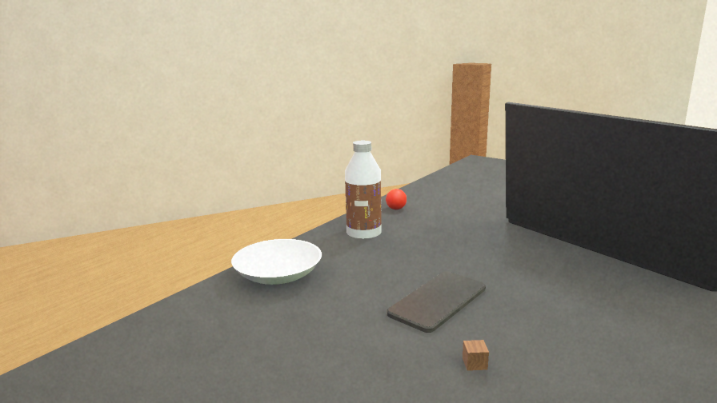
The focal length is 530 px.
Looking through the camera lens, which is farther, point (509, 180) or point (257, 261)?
point (509, 180)

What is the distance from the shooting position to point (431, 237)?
2.886 ft

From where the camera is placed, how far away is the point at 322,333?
618 millimetres

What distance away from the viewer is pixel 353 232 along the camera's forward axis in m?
0.89

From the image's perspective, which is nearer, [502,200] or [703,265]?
[703,265]

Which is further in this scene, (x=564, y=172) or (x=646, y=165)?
(x=564, y=172)

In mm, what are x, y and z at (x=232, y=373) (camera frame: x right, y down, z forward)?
(-131, 180, 552)

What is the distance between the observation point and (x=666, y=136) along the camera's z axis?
0.67 m

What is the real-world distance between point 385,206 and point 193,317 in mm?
471

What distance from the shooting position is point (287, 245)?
0.81 m

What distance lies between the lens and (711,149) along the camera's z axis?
2.080 feet

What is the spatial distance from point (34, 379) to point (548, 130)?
739 mm

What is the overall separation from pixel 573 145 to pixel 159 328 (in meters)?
0.62

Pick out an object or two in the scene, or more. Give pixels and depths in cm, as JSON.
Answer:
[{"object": "ball", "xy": [396, 199], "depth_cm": 98.8}, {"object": "phone", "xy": [436, 301], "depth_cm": 66.6}, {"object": "bowl", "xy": [276, 261], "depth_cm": 79.7}, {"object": "bottle", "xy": [362, 193], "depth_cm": 85.7}]

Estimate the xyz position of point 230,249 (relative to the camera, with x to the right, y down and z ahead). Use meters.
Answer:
(-0.692, 0.261, 2.852)

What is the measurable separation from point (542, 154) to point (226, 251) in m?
2.26

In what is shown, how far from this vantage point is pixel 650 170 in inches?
27.61

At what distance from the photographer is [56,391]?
20.92 inches
